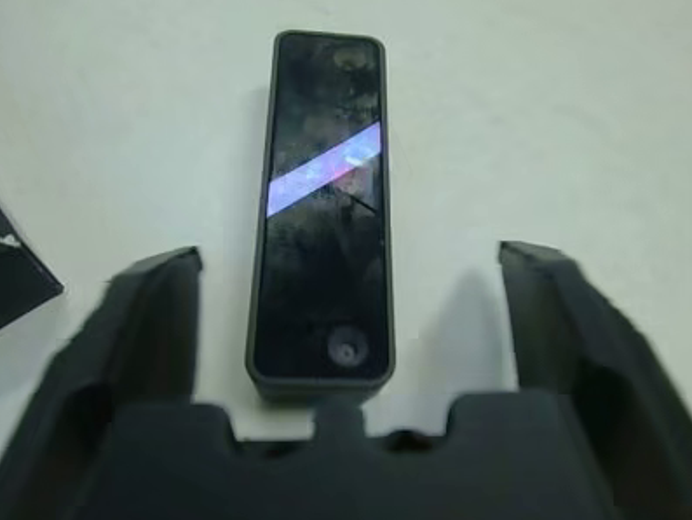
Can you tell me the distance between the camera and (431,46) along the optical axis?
0.519ft

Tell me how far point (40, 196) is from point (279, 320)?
0.068 metres

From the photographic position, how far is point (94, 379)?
7.2 centimetres

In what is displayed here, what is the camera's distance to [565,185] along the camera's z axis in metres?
0.138

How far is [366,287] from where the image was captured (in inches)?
4.10

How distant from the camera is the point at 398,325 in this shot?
11.5 cm

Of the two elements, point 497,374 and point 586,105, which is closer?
point 497,374

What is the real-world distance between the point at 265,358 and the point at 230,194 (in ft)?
0.157

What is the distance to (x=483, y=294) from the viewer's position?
0.120 metres

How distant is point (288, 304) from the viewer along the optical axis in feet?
0.331

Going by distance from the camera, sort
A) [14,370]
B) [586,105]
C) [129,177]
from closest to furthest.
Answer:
[14,370], [129,177], [586,105]

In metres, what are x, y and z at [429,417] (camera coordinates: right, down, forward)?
(0.017, 0.033, 0.106)

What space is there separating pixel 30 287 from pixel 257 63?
0.275 ft

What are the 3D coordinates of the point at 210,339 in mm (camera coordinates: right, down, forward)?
(-29, 17, 109)

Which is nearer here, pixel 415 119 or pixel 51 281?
pixel 51 281

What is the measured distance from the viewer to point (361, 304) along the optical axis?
0.102 metres

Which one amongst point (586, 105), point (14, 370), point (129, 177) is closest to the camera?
point (14, 370)

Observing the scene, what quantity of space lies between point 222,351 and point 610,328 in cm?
7.4

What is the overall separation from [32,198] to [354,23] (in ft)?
0.333

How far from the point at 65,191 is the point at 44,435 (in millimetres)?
74

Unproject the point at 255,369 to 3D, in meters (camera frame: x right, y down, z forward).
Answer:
(-0.017, 0.020, 0.095)

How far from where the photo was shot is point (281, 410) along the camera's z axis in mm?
103

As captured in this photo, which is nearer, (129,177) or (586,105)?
(129,177)
